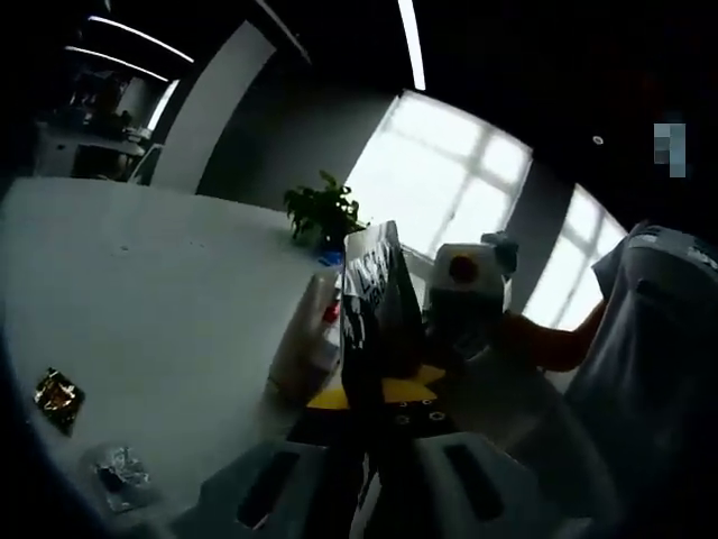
Question: What distance is the spot at pixel [427, 118] from the camera at (m)? A rough figure will do. Just the number.
Answer: 2.3

Question: How far off is the spot at pixel [421, 122] from whoever took this picture (m)? A rough figure will do. Just the number.
Answer: 2.3

Question: So how far away from us is the spot at pixel [420, 134] in this picture (m)? A rough figure will do. Just the number.
Answer: 2.3

Question: the depth at the spot at pixel [522, 290] (m)? A rough figure will do. Just the number.
Answer: 2.2

Question: How far is the spot at pixel [420, 134] to the spot at pixel [376, 181] (m)? A rough figure will do. Just the number.
Answer: 0.8

Question: What distance separates the spot at pixel [421, 122] from the spot at pixel [522, 290] (m)? A rough figure will do. Just the number.
Answer: 2.2

Question: In terms of depth, which comes first from the camera: the spot at pixel [275, 357] or the spot at pixel [257, 193]?
Answer: spot at pixel [275, 357]

